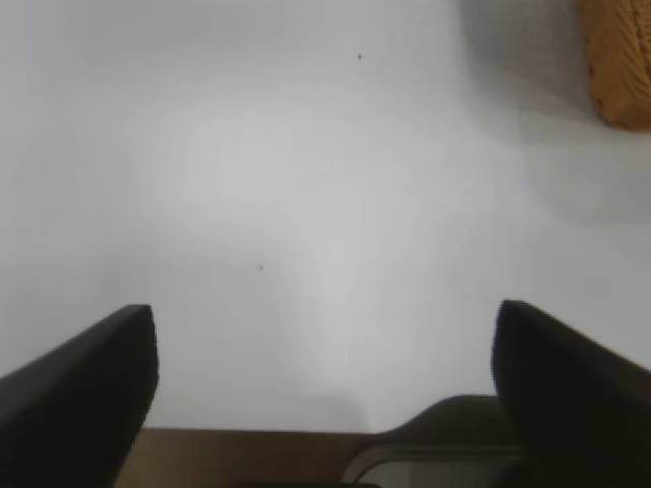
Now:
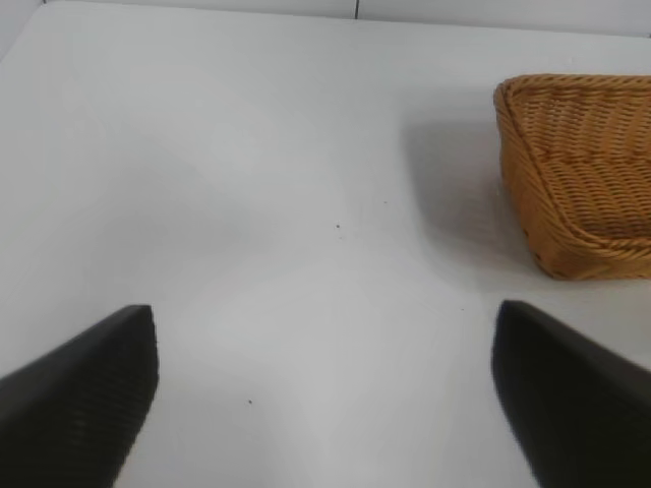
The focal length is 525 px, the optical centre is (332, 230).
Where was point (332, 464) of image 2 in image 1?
[343, 329]
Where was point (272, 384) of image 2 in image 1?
[281, 246]
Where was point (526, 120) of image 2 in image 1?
out of view
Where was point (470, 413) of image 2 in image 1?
[492, 282]
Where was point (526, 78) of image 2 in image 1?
out of view
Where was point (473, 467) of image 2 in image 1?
[488, 336]
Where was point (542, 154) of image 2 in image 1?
out of view
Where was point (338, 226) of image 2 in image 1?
[360, 53]
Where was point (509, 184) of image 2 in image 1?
[582, 1]
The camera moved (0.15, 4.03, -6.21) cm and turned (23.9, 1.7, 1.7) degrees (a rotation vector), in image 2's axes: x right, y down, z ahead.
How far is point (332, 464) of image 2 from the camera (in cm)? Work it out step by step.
In image 1: (343, 329)
Lens distortion: small
Without the rotation = (343, 329) rotated by (-23.9, -1.7, -1.7) degrees = (335, 592)
Parallax in y = 592 - 464 = 128 px
Pixels from centre = 592 - 230 = 362 px
Depth = (focal length * move down - pixels from centre * move ahead) / parallax = (525 * 4.03 - 362 * (-6.21)) / 128 = (2115.75 - (-2248.02)) / 128 = 4363.77 / 128 = 34.1 cm
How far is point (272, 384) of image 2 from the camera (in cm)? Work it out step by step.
In image 1: (281, 246)
Lens distortion: small
Without the rotation = (281, 246) rotated by (-23.9, -1.7, -1.7) degrees = (263, 485)
Parallax in y = 485 - 384 = 101 px
Pixels from centre = 485 - 230 = 255 px
Depth = (focal length * move down - pixels from centre * move ahead) / parallax = (525 * 4.03 - 255 * (-6.21)) / 101 = (2115.75 - (-1583.55)) / 101 = 3699.3 / 101 = 36.6 cm
